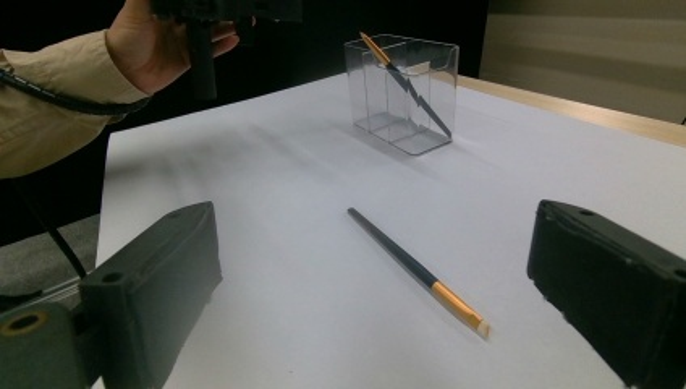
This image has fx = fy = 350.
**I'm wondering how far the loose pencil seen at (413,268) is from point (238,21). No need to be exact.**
30 centimeters

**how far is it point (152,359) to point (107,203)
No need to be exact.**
37 centimeters

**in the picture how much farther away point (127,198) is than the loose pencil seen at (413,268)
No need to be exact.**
14 centimeters

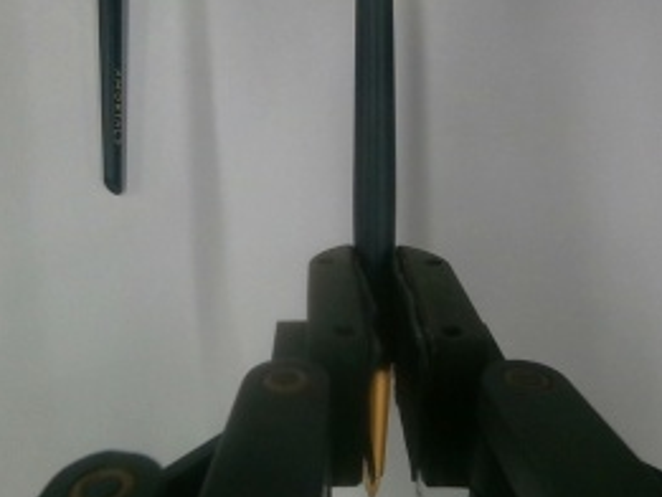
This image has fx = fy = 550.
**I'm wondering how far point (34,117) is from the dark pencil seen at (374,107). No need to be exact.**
13 centimeters

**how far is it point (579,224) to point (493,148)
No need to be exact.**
4 centimeters

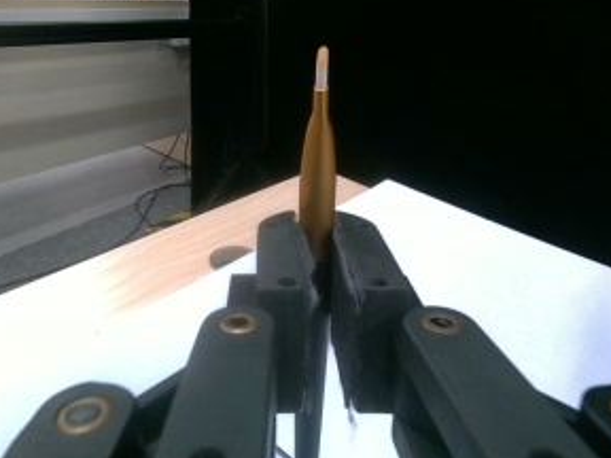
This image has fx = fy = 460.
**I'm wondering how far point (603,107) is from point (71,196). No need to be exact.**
163 centimeters

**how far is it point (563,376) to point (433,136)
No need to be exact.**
93 centimeters

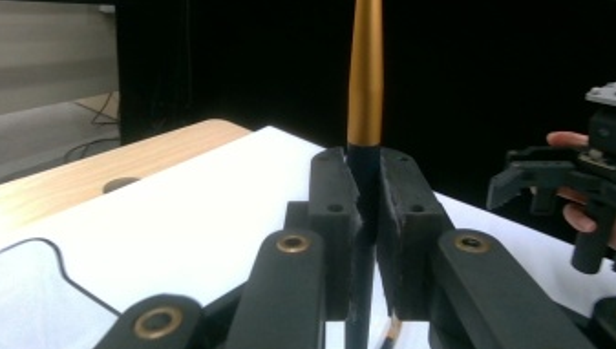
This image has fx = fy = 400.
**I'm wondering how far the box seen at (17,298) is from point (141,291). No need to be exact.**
12 centimeters

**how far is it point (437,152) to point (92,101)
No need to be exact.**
162 centimeters

